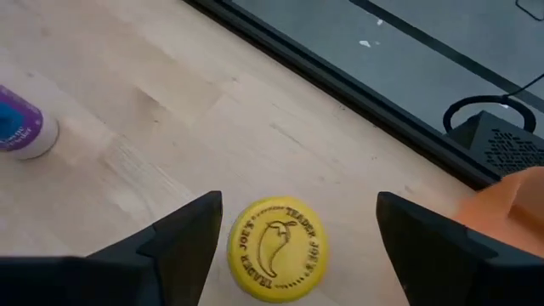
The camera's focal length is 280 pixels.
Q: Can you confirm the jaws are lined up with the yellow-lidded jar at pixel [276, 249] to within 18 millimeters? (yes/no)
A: No.
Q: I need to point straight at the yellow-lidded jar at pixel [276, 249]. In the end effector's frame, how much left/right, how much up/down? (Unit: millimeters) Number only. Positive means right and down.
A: [-10, 31]
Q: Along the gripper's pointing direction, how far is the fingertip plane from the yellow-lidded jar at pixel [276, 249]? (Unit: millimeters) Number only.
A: 9
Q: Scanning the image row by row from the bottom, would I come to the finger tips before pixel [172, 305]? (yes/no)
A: No.
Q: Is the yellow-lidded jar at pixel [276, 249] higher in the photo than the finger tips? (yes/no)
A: No.
